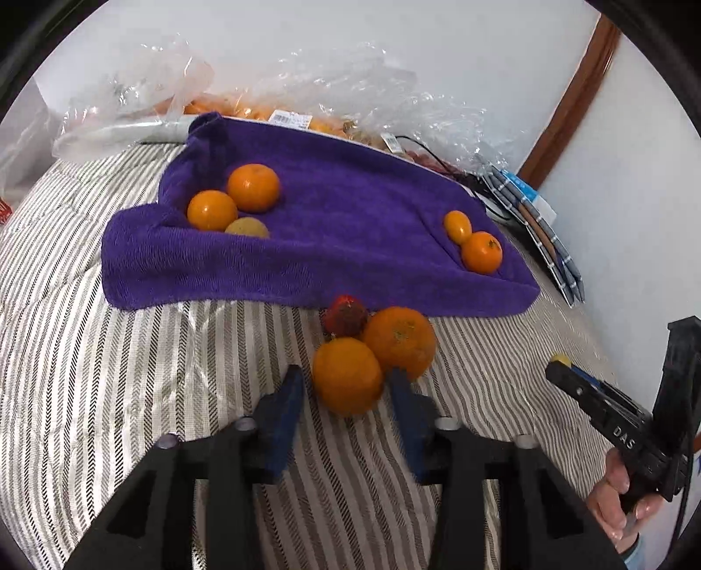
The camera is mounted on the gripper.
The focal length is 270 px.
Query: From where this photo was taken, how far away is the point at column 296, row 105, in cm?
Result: 31.1 cm
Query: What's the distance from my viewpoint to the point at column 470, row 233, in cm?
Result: 26.0 cm
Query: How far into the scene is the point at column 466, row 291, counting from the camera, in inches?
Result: 7.2 in
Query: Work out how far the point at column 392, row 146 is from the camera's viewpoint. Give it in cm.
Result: 34.4 cm
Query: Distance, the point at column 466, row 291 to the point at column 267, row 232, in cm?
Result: 14.3 cm
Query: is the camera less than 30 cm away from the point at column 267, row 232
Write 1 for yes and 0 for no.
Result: 1
